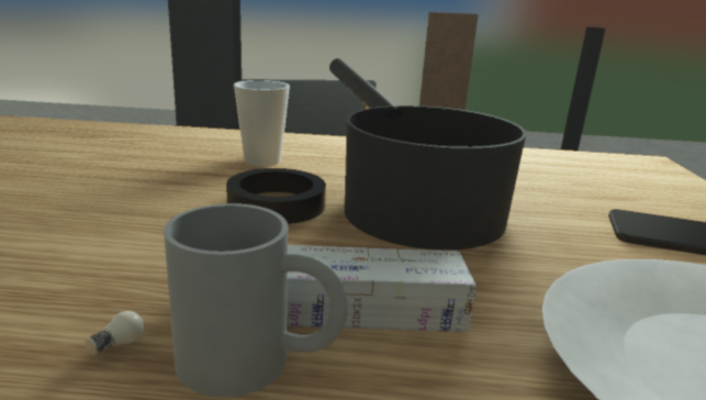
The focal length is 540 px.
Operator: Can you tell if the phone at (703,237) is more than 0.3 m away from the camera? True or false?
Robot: true
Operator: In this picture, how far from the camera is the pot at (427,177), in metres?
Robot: 0.456
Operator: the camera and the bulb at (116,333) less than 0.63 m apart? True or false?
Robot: true
